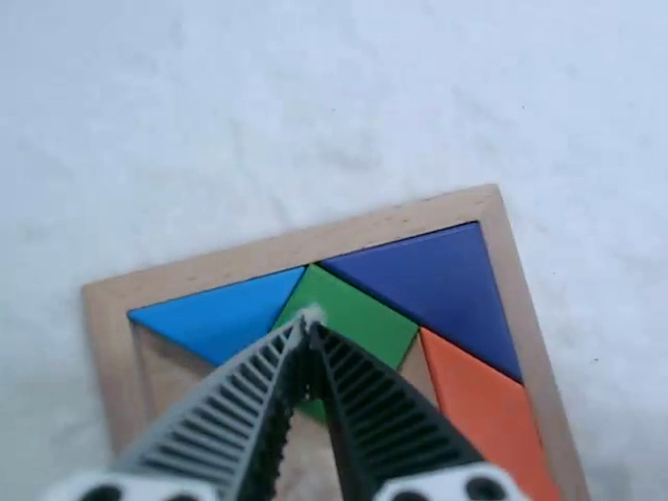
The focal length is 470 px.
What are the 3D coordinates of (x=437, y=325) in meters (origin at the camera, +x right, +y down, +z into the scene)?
(0.030, 0.021, 0.134)

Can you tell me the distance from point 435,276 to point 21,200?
0.389 ft

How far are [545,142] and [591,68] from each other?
0.032 m

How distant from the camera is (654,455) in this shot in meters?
0.143

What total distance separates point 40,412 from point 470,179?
139 millimetres

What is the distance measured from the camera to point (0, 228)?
0.428ft

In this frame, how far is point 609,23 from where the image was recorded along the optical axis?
6.33 inches

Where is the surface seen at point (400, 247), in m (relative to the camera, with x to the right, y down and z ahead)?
(0.019, -0.001, 0.136)

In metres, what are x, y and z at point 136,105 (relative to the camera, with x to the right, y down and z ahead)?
(-0.058, -0.043, 0.139)

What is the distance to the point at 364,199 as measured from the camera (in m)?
0.143

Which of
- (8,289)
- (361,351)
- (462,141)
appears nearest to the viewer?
(361,351)

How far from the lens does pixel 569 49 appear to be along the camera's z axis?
0.517ft

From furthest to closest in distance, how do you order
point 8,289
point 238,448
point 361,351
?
point 8,289 > point 361,351 > point 238,448

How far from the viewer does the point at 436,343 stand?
13.3 cm

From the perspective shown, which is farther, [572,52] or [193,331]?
[572,52]

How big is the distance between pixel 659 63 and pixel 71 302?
20.2 cm

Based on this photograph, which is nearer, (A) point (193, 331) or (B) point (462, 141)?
(A) point (193, 331)

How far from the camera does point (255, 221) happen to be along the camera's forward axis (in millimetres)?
138

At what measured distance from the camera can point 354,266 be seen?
0.438 ft

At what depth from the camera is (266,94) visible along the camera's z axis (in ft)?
0.473

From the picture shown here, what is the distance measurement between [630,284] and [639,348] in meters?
0.020

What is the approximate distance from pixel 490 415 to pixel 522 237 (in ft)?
0.179
